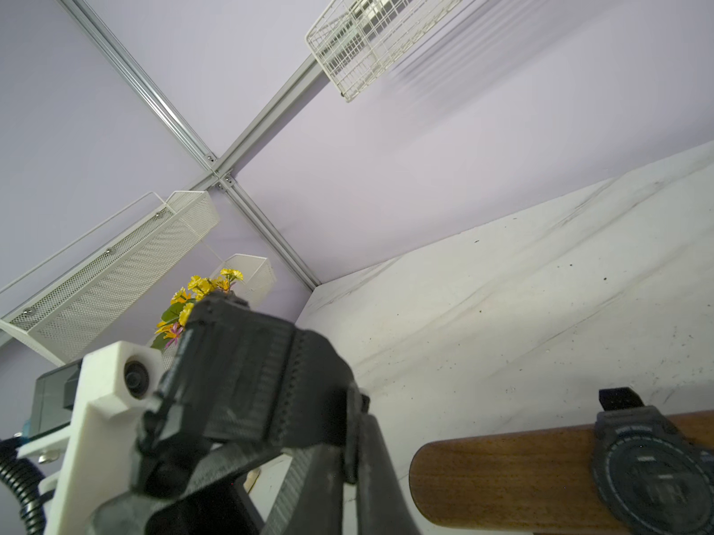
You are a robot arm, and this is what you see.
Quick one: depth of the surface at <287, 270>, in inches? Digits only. 34.0
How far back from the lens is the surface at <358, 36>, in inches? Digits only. 17.5
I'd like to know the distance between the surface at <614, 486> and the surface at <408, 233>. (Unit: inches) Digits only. 21.4
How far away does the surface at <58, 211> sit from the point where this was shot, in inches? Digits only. 20.1
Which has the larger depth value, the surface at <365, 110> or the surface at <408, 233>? surface at <408, 233>
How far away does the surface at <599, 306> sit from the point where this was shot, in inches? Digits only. 13.0
